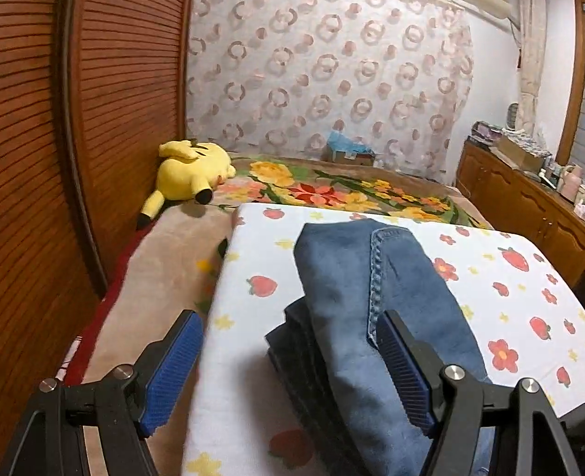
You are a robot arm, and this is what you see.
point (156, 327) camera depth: 0.530 meters
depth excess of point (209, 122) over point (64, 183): 1.648 meters
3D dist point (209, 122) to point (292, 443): 2.355 meters
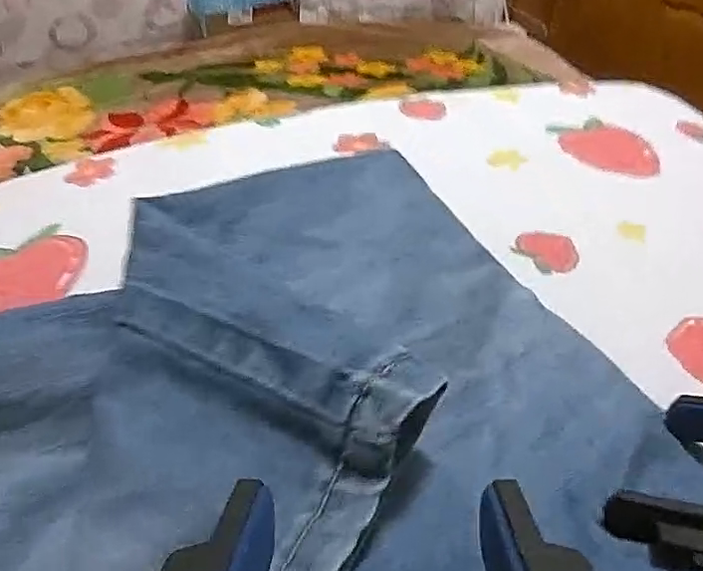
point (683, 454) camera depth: 0.198 meters
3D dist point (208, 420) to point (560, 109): 0.398 meters
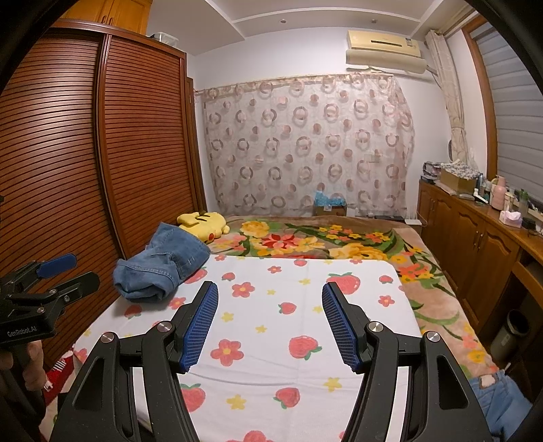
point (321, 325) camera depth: 0.414 meters
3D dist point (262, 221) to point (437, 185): 1.798 meters
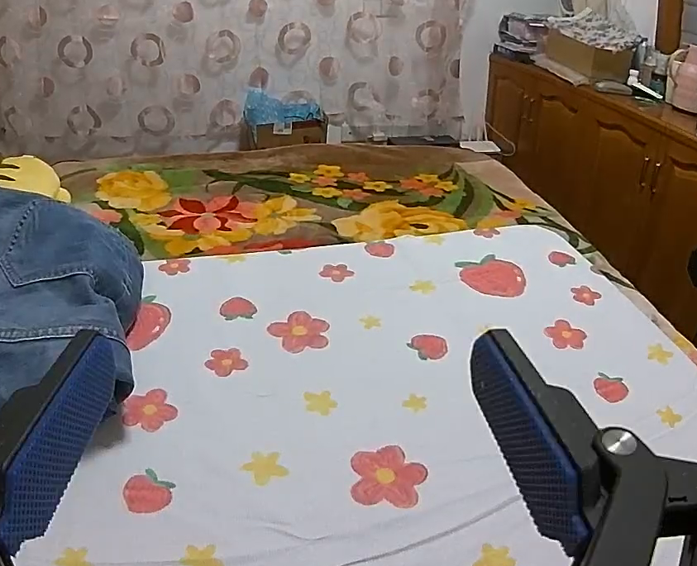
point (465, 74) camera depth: 2.456 meters
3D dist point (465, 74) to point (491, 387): 2.643 meters
